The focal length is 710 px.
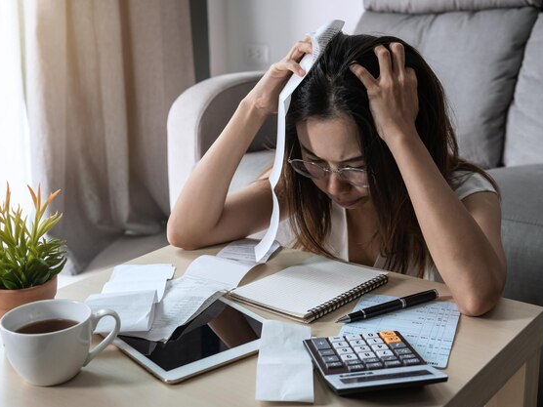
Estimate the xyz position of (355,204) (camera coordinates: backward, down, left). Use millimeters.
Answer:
(-1184, 2, -141)

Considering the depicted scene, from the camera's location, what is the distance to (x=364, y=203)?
4.14 feet

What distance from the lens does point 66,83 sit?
2.50 metres

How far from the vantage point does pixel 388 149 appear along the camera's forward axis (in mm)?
1103

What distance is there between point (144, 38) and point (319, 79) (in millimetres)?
1725

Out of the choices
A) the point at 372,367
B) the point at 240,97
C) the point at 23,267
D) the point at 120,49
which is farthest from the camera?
the point at 120,49

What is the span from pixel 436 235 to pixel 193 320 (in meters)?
0.36

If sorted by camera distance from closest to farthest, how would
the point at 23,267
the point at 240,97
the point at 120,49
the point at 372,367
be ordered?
1. the point at 372,367
2. the point at 23,267
3. the point at 240,97
4. the point at 120,49

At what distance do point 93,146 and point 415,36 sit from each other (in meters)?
1.23

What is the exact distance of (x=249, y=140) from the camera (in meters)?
1.26

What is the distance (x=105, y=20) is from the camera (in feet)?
8.39

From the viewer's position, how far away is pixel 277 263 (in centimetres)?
114

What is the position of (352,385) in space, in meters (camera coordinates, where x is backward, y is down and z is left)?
(-0.73, 0.19, -0.08)

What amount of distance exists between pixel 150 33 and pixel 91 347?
2.01 metres

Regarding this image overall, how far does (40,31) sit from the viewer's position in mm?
2370

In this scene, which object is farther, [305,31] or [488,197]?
[305,31]

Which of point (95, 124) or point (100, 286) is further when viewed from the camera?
point (95, 124)

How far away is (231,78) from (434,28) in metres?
0.66

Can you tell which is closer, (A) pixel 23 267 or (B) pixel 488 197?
(A) pixel 23 267

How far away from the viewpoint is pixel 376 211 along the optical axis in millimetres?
1177

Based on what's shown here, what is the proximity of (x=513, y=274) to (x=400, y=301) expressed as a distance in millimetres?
676

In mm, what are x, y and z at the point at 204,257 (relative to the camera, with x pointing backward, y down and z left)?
(-1148, 87, 108)

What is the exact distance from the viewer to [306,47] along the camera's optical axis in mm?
1107
